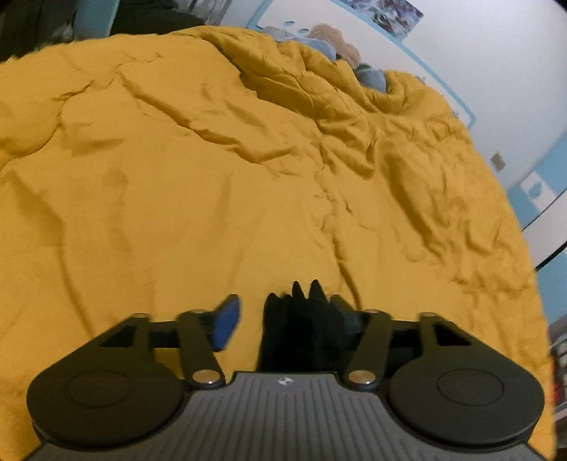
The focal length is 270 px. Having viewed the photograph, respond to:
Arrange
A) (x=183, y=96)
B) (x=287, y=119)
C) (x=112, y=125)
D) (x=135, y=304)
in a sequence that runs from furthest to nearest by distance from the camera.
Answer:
(x=287, y=119) → (x=183, y=96) → (x=112, y=125) → (x=135, y=304)

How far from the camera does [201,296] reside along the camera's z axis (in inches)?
6.87

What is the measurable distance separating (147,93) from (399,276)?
424mm

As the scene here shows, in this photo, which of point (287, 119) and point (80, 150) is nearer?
point (80, 150)

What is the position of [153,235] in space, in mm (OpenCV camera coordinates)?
(-95, -1, 177)

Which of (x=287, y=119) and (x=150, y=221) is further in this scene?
(x=287, y=119)

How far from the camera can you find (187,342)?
7.7 centimetres

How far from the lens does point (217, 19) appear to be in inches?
43.90

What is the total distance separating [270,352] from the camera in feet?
0.57

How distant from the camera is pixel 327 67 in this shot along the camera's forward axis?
2.299ft

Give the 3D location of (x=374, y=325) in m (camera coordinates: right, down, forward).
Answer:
(0.032, 0.031, 0.087)

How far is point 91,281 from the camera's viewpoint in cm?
13.3

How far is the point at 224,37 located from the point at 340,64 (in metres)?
0.42

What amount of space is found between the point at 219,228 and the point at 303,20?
1597mm

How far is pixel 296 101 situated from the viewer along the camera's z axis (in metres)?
0.48

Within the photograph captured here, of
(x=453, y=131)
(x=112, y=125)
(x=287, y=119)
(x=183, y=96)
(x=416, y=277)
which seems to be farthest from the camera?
(x=453, y=131)

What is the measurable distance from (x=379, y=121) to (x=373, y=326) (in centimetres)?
66.6

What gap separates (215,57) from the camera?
44.0 centimetres

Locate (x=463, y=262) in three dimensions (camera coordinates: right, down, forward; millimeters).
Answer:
(396, 56, 482)

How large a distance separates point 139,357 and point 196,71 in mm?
466

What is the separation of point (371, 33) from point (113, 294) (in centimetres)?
175.4

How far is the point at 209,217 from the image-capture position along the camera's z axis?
0.22 metres
